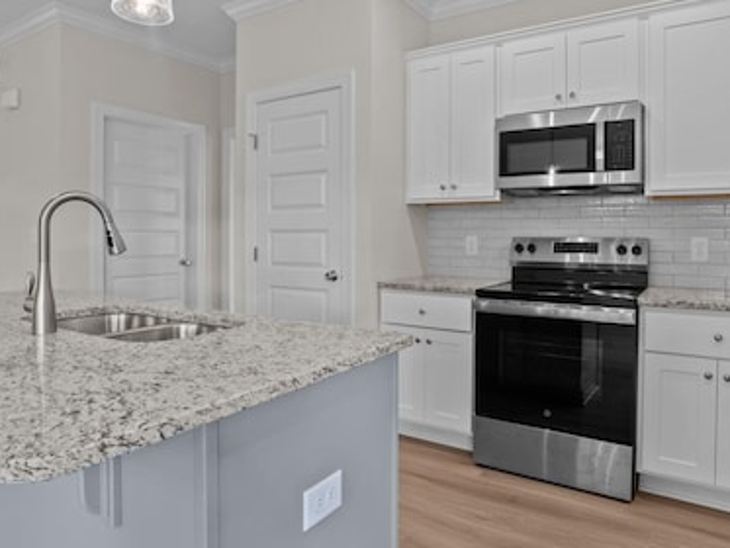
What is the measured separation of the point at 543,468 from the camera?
258cm

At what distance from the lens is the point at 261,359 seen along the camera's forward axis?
1218mm

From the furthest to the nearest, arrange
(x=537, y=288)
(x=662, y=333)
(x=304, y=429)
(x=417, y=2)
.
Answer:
(x=417, y=2) > (x=537, y=288) > (x=662, y=333) > (x=304, y=429)

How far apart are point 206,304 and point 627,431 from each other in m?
3.56

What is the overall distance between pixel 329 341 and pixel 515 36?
225 centimetres

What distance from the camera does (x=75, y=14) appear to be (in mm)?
3680

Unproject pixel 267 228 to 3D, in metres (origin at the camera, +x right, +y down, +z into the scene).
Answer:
(-0.61, -0.30, 3.47)

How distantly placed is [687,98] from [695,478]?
169 centimetres

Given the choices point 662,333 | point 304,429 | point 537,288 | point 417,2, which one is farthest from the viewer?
point 417,2

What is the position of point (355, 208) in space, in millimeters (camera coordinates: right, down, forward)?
(-47, -383, 3081)

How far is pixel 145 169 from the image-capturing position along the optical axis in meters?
4.33

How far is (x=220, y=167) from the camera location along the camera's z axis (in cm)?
486

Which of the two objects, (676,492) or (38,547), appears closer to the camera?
(38,547)

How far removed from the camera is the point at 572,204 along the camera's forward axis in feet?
9.84

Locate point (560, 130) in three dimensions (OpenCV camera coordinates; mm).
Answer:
(1017, -748, 2694)

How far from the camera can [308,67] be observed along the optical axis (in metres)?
3.21

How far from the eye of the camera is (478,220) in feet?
11.0

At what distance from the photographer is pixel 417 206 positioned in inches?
137

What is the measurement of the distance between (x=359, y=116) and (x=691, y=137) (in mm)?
1699

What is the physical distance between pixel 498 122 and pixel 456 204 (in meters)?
0.63

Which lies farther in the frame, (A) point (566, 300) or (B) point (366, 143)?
(B) point (366, 143)

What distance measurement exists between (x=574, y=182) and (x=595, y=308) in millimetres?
673

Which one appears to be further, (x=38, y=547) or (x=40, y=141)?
(x=40, y=141)
